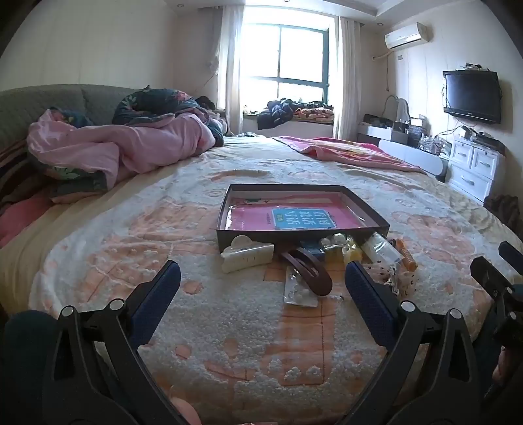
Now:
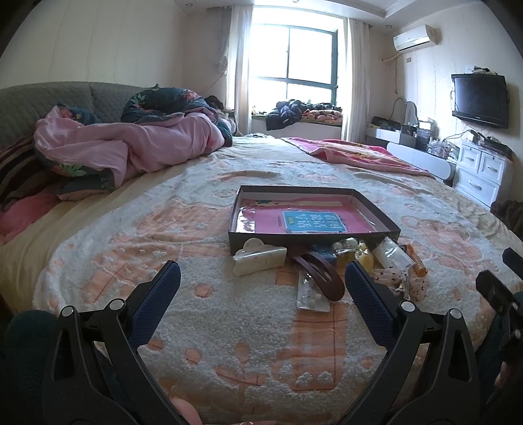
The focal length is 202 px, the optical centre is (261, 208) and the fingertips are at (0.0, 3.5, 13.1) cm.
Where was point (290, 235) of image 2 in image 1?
[278, 232]
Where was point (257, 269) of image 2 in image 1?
[245, 266]
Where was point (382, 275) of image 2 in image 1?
[370, 269]
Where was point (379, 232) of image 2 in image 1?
[367, 228]
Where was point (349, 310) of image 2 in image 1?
[338, 305]
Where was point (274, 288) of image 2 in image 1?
[262, 284]
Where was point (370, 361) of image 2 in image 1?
[359, 355]
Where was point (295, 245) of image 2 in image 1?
[282, 241]
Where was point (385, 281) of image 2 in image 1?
[373, 275]
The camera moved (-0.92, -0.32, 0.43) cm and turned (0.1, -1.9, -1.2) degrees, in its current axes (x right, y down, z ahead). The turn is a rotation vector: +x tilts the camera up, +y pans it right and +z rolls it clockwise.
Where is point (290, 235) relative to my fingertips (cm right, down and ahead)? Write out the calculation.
In image 1: (278, 232)
Lens distortion: small
Corrected for the turn = (278, 232) rotated by (-0.1, 1.9, 1.2) degrees = (284, 233)
Shift in x = 284 - 290 = -6 px, too small to triangulate
Estimated depth ~ 29.0 cm
Right of the camera = (x - centre x) * depth / focal length = (290 - 261) * 29.0 / 202 = 4.2 cm
Down from the camera = (y - centre y) * depth / focal length = (235 - 208) * 29.0 / 202 = 3.9 cm
Offset = (right, down, depth) - fingertips = (4.2, 3.9, 29.0) - (0.0, 3.5, 13.1) = (4.2, 0.4, 15.9) cm
Between the fingers? no
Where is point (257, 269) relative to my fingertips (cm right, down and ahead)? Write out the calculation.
In image 1: (245, 266)
Lens distortion: small
Corrected for the turn = (245, 266) rotated by (-0.1, 1.9, 1.2) degrees = (251, 266)
Shift in x = 251 - 257 = -6 px, too small to triangulate
Estimated depth ~ 26.1 cm
Right of the camera ~ -0.5 cm
Down from the camera ~ 8.1 cm
Offset = (right, down, depth) - fingertips = (-0.5, 8.1, 26.1) - (0.0, 3.5, 13.1) = (-0.5, 4.6, 13.0) cm
Between the fingers? no
